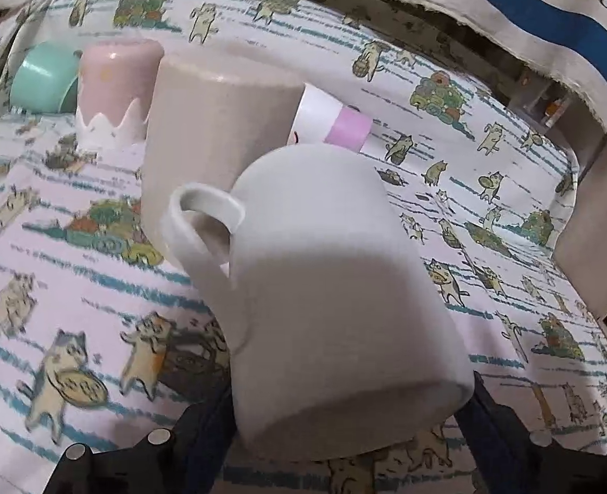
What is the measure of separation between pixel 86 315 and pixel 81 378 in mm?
33

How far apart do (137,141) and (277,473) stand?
292mm

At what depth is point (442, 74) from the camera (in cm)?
33.4

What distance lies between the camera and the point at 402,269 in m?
0.092

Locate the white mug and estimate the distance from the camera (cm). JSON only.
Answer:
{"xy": [328, 294], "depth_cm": 8.2}

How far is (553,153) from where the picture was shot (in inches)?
14.91

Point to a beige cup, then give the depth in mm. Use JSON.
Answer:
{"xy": [203, 143], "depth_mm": 128}

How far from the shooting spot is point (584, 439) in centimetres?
14.4

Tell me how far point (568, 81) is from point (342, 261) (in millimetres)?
421

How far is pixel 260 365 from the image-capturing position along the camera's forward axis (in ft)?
0.262

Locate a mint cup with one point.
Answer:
(41,77)

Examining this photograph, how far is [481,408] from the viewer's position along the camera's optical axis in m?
0.073

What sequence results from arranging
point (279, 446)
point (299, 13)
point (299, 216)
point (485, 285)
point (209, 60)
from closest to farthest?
point (279, 446) < point (299, 216) < point (209, 60) < point (485, 285) < point (299, 13)

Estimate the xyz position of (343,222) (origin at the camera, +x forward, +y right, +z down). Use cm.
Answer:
(10.0, 1.2, -0.8)

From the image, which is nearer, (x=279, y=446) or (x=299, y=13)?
(x=279, y=446)

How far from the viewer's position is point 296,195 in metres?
0.112

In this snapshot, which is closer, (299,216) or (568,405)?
(299,216)

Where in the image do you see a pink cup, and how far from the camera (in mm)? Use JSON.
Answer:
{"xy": [114, 90], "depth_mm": 216}

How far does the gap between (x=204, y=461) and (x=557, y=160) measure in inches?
22.54

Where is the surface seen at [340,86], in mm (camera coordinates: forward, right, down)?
(343, 37, -190)

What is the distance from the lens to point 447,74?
335 millimetres
